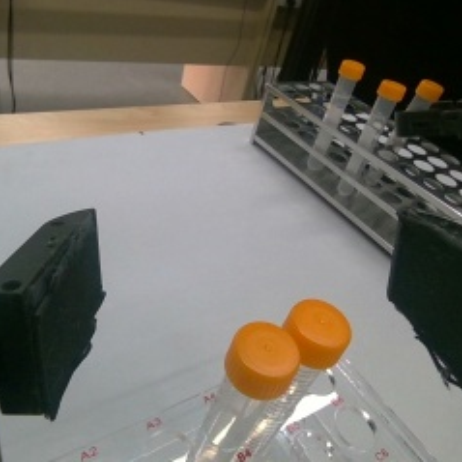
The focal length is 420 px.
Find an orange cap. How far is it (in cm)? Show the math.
Pixel: (263, 352)
Edges: (246, 393), (279, 327)
Apparent size = sqrt((279 - 246)^2 + (393 - 327)^2) = 74 px
Actual size ≈ 2.2 cm
Depth = focal length * actual size / apparent size = 420 * 2.2 / 74 = 12.5 cm
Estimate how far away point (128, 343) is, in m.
0.258
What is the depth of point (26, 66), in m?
2.212
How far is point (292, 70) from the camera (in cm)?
156.8
